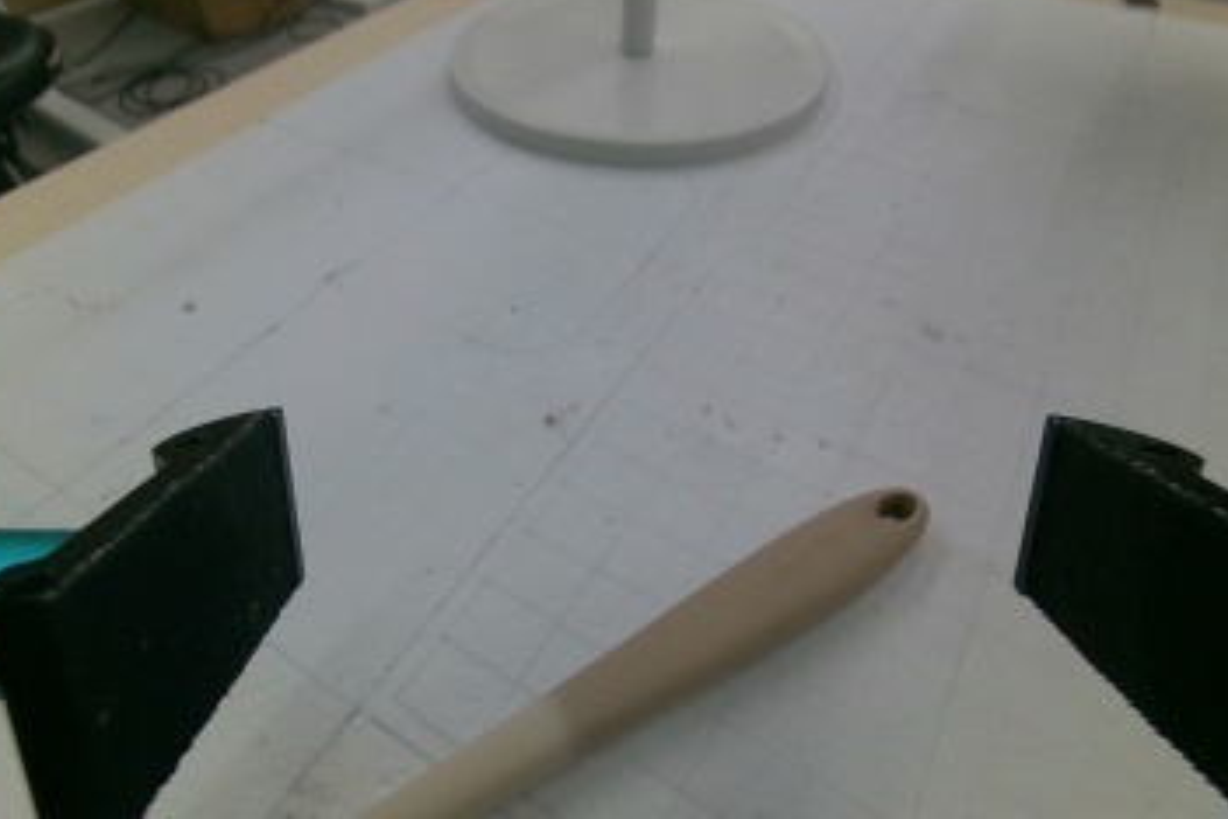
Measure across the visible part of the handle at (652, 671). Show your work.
True span ≈ 1.7 cm
Edge pixels: (632, 639), (671, 701)
Span in the image = √((671 − 632)² + (701 − 639)²) = 73 px
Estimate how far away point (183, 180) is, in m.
0.355
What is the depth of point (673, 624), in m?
0.189
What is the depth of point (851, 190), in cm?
34.6
